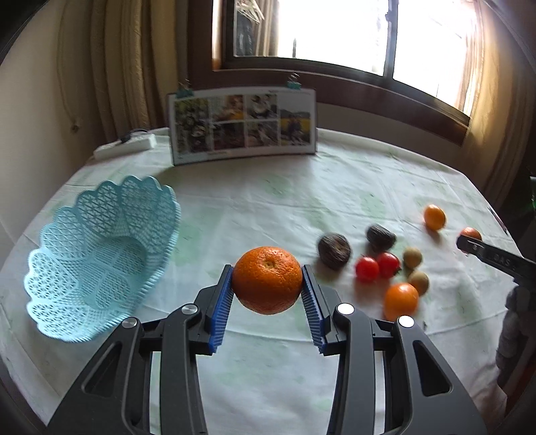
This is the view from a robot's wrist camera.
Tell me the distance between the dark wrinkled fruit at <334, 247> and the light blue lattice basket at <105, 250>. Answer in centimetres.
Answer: 27.1
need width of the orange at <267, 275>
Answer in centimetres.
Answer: 3.6
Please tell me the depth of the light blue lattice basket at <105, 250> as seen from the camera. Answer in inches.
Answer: 7.8
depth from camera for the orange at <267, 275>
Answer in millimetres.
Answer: 98
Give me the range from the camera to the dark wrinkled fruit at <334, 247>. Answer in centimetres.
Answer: 19.9
